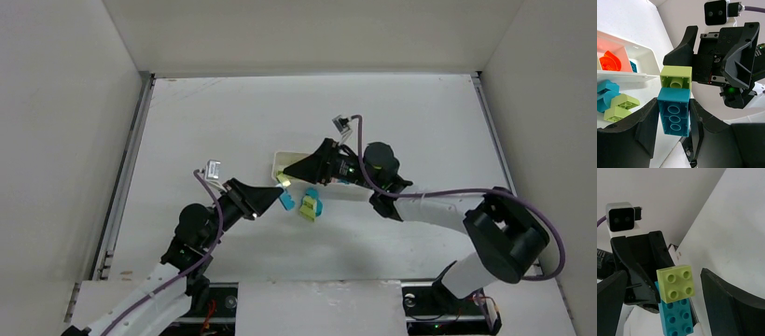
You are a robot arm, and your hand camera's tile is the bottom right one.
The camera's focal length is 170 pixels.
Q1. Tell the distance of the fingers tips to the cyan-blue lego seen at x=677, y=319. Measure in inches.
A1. 2.5 in

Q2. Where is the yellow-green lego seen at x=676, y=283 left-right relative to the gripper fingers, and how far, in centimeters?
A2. Right by 1.2 cm

